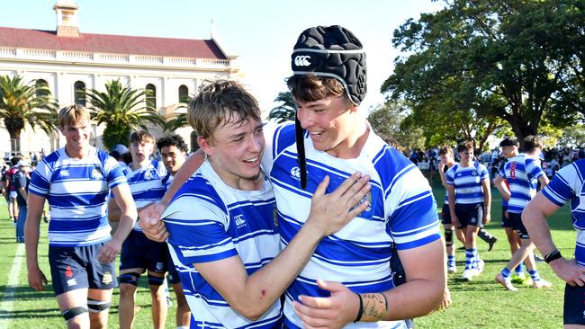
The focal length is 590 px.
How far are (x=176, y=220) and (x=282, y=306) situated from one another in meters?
0.68

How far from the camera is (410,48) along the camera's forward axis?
37125 millimetres

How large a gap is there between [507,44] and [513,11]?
3.38 m

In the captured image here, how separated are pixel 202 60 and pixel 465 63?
1965 inches

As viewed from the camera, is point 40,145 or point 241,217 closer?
point 241,217

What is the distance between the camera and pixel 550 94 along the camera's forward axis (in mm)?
32906

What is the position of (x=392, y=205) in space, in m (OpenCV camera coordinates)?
(0.38, 0.15, 2.21)

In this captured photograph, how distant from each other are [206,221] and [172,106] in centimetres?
7118

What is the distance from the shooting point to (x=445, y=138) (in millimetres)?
57969

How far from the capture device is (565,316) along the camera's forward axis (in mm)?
3621

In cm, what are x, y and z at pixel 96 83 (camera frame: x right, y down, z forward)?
(-2350, -978, 7056)

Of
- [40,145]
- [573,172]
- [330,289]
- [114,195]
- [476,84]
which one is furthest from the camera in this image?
[40,145]

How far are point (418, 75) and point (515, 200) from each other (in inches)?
1017

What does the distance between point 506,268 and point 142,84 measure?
6867 cm

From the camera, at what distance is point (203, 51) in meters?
78.4

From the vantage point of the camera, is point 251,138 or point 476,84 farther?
point 476,84

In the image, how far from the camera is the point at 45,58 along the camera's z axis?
68.1m

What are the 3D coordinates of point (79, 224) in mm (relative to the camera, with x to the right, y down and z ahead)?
(-1962, 552, 5418)

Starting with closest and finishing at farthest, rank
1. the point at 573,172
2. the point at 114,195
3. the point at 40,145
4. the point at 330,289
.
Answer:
the point at 330,289 < the point at 573,172 < the point at 114,195 < the point at 40,145

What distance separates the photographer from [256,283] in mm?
2137

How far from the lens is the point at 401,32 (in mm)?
37562

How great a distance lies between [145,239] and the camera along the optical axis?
22.1 ft

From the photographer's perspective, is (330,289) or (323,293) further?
(323,293)
